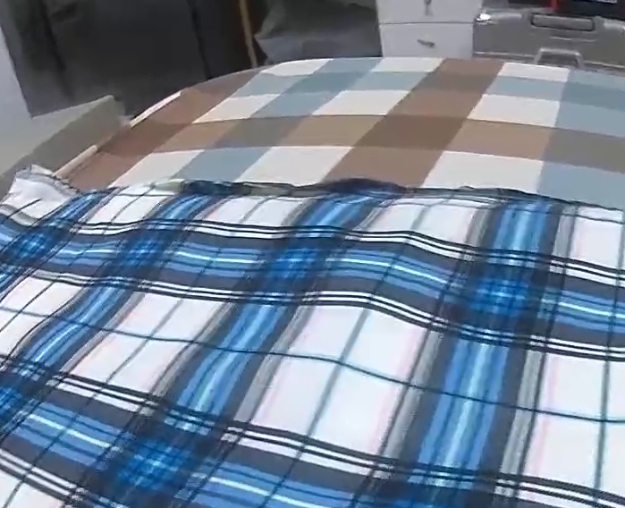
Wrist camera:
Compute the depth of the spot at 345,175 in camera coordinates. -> 12.9 inches.
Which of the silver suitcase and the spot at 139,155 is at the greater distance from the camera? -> The silver suitcase.
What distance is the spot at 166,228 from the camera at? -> 10.4 inches.
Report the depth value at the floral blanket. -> Not visible.
